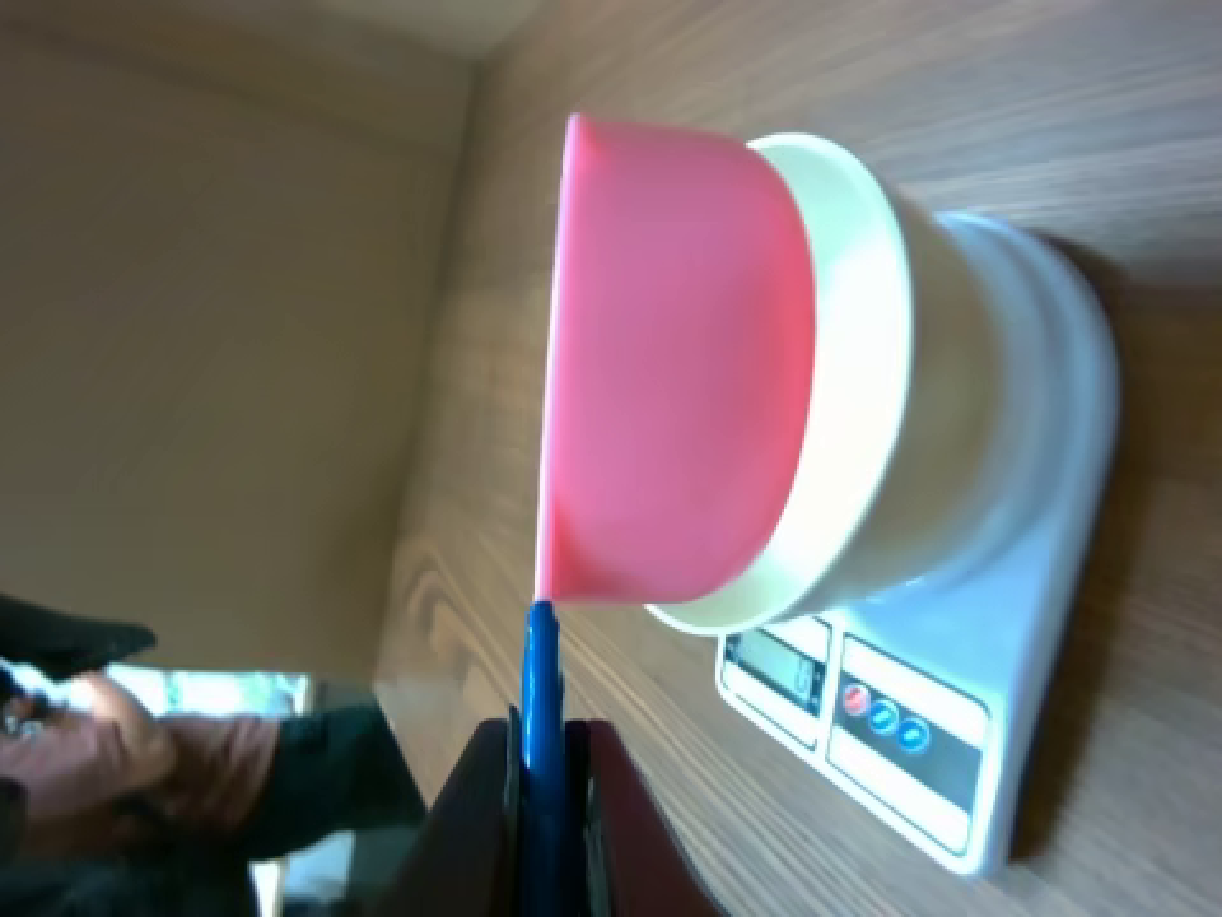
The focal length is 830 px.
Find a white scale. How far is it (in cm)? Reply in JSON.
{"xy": [892, 686], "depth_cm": 29.8}
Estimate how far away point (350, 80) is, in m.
0.938
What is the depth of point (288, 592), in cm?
101.4
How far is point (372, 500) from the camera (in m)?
1.031
